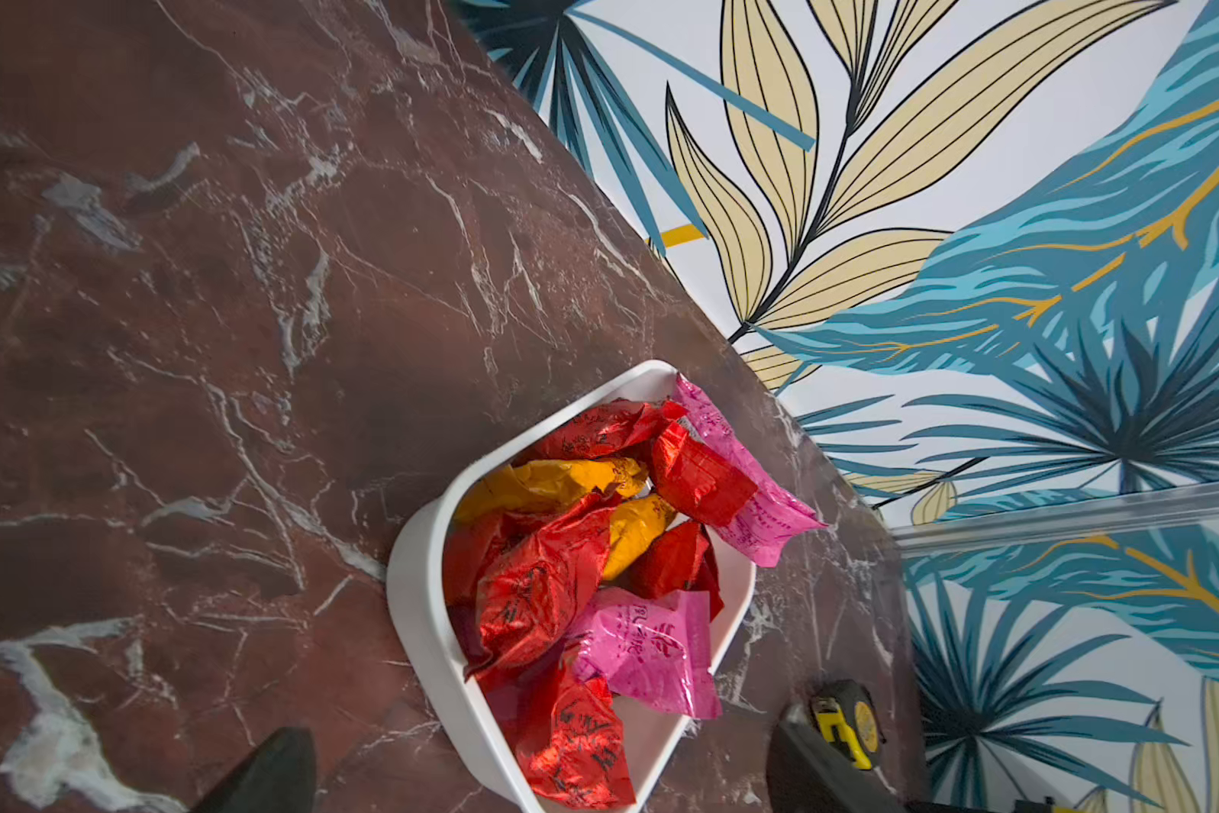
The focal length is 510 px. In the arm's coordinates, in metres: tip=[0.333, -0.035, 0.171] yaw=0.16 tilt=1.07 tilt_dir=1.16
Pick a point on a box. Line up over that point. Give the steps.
Box: pixel (419, 587)
Spot straight below the gripper: (262, 703)
Error right in the picture ≈ 0.031 m
Error up in the picture ≈ 0.039 m
Picture right, in the arm's axes = (cos(yaw), sin(yaw)) = (cos(0.16), sin(0.16)) = (0.987, 0.159)
Picture up, in the arm's axes = (-sin(yaw), cos(yaw)) = (-0.159, 0.987)
Move = error right × picture right + error up × picture up = 0.031 × (0.987, 0.159) + 0.039 × (-0.159, 0.987) = (0.024, 0.043) m
Goal = tip + move = (0.333, -0.035) + (0.024, 0.043) = (0.357, 0.008) m
Length of the move = √(0.024² + 0.043²) = 0.049 m
Lined up already (within 0.02 m)? 0.049 ≥ 0.02, so no
